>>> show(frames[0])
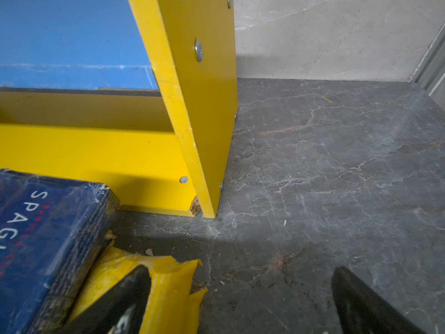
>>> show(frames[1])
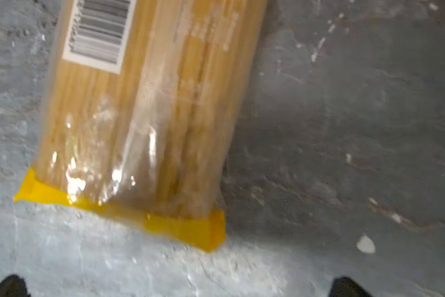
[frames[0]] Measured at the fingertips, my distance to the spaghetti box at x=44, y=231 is 0.13 m.
